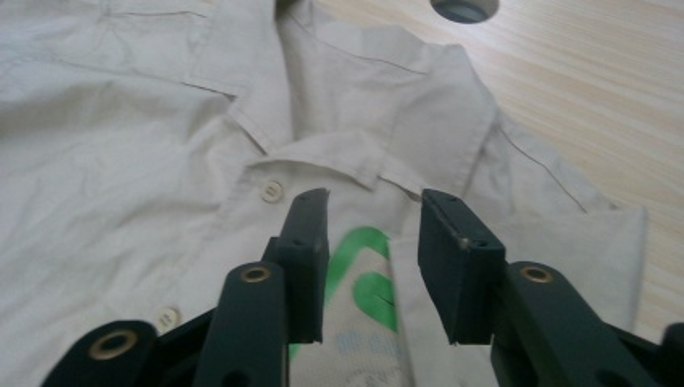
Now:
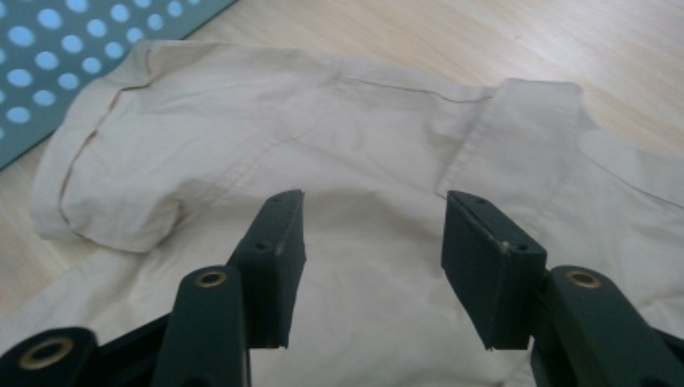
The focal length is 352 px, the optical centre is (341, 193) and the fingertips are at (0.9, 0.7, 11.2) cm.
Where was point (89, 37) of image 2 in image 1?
out of view
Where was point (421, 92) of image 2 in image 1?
[182, 14]
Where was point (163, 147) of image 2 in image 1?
out of view
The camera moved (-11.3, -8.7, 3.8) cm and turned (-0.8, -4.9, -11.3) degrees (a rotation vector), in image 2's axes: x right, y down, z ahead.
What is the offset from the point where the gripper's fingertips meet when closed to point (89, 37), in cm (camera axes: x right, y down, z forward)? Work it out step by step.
In image 1: out of view, so can't triangulate
Depth ≈ 18.7 cm
Right of the camera ≈ -13.5 cm
Down from the camera ≈ -8.4 cm
Offset = (right, down, depth) − fingertips = (-13.5, -8.4, 18.7) − (0.9, 0.7, 11.2) = (-14.4, -9.1, 7.5) cm
Between the fingers? no
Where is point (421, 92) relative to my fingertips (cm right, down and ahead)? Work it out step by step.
In image 1: (182, 14)
Lens distortion: small
With the camera's turn undone = (182, 14) rotated by (0.8, 4.9, 11.3) degrees = (253, -11)
Shift in x = 253 − 421 = -168 px
Pixels from centre = 253 − 341 = -88 px
Depth = (focal length × move right − pixels from centre × move ahead) / shift = (352 × (-11.3) − (-88) × 3.8) / (-168) = (-3977.6 − (-334.4)) / (-168) = -3643.2 / (-168) = 21.7 cm
Right of the camera = (x − centre x) × depth / focal length = (421 − 341) × 21.7 / 352 = 4.9 cm
Down from the camera = (y − centre y) × depth / focal length = (92 − 193) × 21.7 / 352 = -6.2 cm
Offset = (right, down, depth) − fingertips = (4.9, -6.2, 21.7) − (0.9, 0.7, 11.2) = (4.0, -6.9, 10.5) cm
Between the fingers? no
